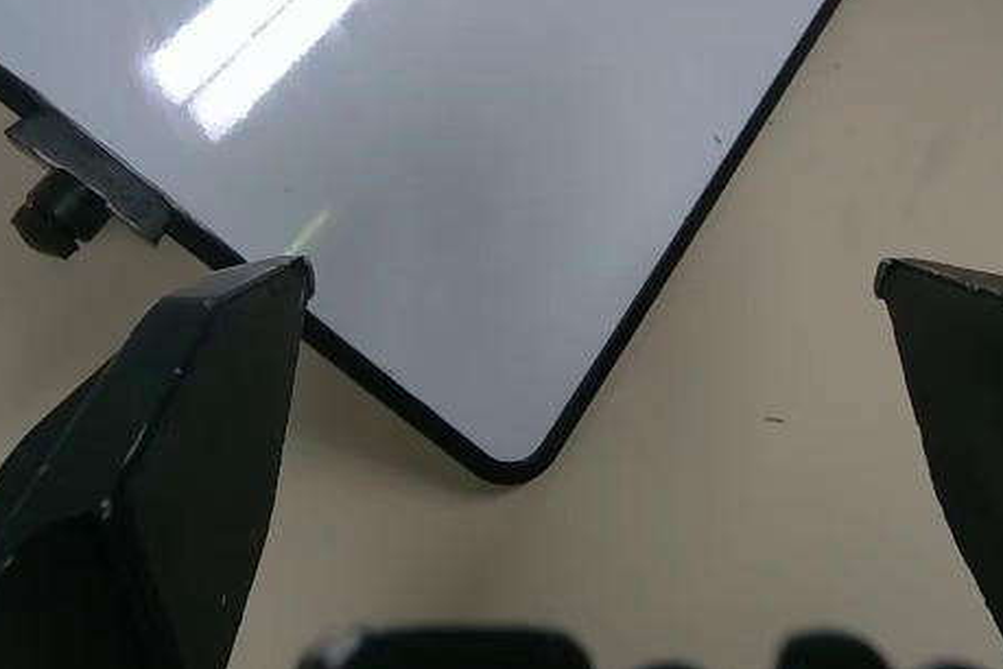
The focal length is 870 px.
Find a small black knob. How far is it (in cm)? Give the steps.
Position in the image: (49, 215)
Edge pixels: (29, 245), (86, 188)
Size in the image = sqrt((86 - 29)^2 + (245 - 188)^2) = 81 px
Actual size ≈ 1.3 cm
Depth = focal length * actual size / size in the image = 870 * 1.3 / 81 = 14.0 cm
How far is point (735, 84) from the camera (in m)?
0.21
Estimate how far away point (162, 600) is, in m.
0.06
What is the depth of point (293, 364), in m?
0.10
